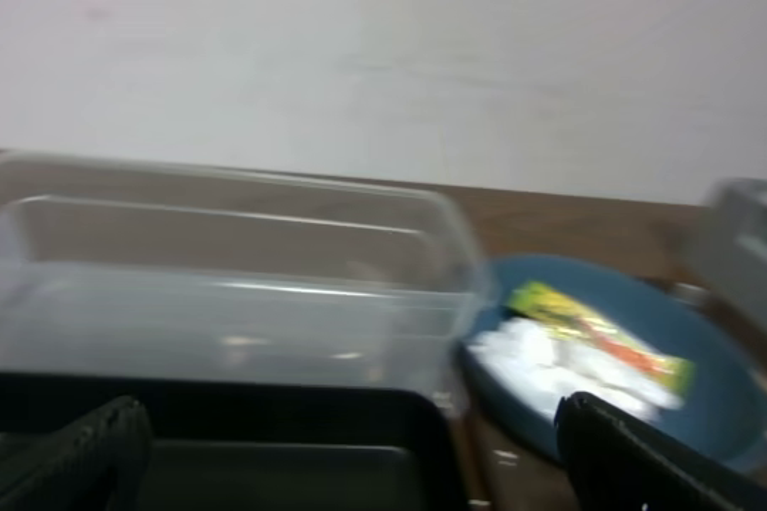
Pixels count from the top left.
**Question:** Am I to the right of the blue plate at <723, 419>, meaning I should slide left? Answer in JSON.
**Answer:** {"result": false}

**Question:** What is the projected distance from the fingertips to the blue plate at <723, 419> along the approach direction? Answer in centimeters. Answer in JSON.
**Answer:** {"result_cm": 14.8}

